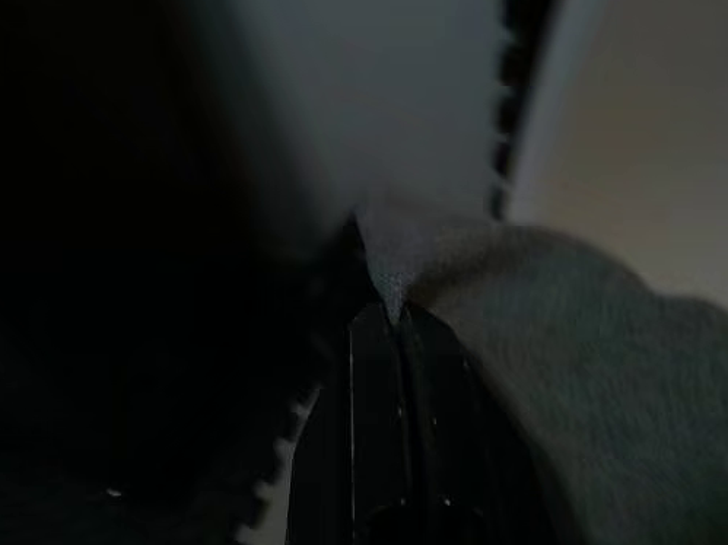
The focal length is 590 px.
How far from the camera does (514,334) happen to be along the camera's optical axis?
0.106 meters

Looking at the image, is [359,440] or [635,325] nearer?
[359,440]

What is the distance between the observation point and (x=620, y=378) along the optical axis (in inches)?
3.93

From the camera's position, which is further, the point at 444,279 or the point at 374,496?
the point at 444,279

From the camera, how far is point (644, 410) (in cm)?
9.5

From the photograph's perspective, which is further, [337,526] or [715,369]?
[715,369]

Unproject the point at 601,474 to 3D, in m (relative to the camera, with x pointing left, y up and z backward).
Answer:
(-0.033, -0.028, -0.085)

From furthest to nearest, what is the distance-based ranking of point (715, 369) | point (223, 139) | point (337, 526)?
point (223, 139) > point (715, 369) > point (337, 526)

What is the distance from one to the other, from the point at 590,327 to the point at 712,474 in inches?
1.17

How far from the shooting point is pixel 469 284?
111mm

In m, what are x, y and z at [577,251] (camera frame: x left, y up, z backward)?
(-0.042, 0.004, -0.119)

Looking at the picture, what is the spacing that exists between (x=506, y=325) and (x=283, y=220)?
861mm

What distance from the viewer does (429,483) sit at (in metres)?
0.070

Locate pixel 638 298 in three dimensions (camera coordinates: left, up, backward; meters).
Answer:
(-0.051, -0.005, -0.112)

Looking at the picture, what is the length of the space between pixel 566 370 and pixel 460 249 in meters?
0.029

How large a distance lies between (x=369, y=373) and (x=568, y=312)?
0.042 meters

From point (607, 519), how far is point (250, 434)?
31.39 inches

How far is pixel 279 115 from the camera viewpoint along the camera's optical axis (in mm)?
828

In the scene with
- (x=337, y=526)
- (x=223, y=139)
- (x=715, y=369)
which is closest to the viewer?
(x=337, y=526)

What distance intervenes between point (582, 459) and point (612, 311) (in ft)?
0.107

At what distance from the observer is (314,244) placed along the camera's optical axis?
0.985 metres

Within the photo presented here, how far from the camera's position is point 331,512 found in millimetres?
71

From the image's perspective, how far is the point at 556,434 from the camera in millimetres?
91
